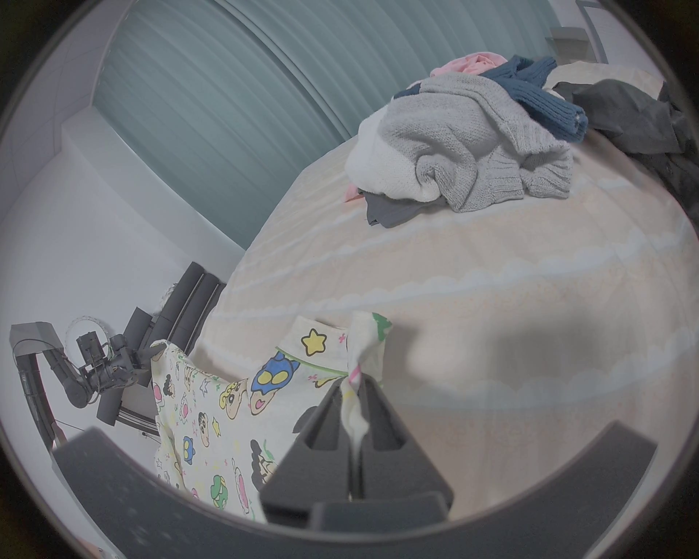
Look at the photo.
Of the point at 261,130 and the point at 458,425, the one farther from the camera is the point at 261,130.
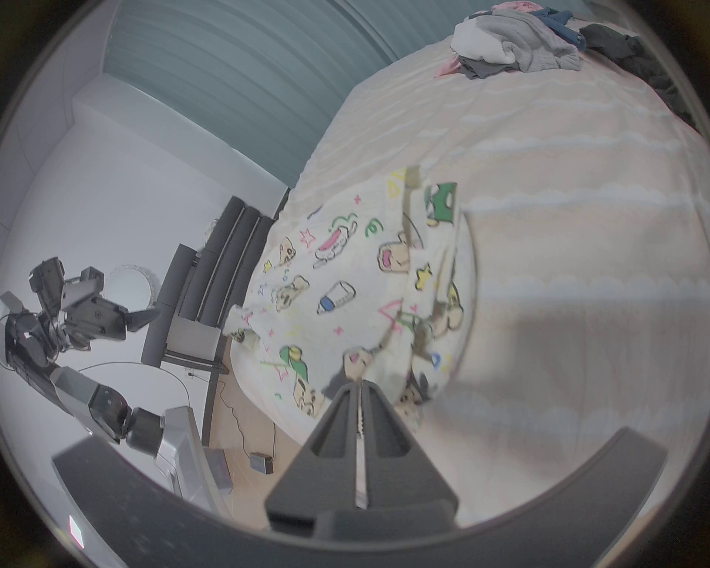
Of the point at 446,400 and the point at 250,377, the one farther from the camera is the point at 250,377.
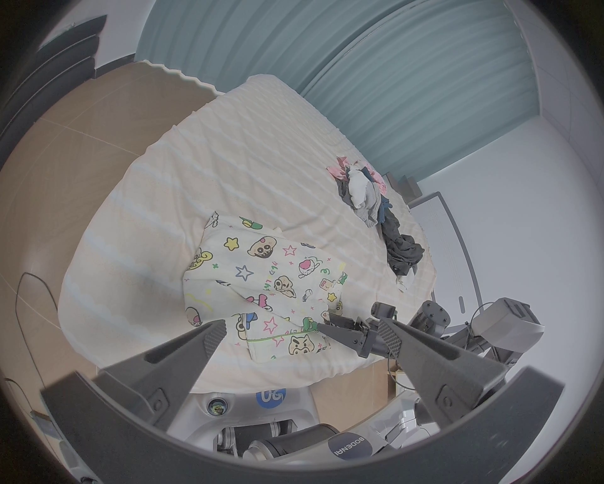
Of the point at 233,289 and the point at 219,141, the one farther from the camera is the point at 219,141.
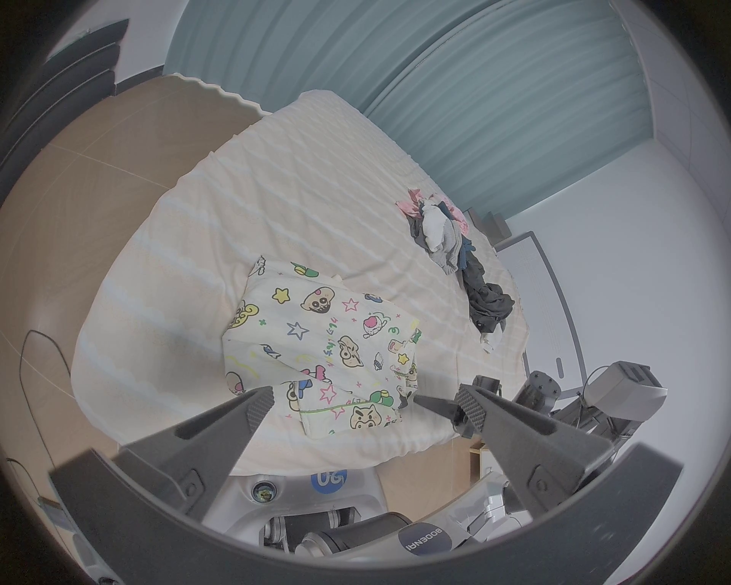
Of the point at 476,270 and the point at 281,338, the one farther from the camera is the point at 476,270.
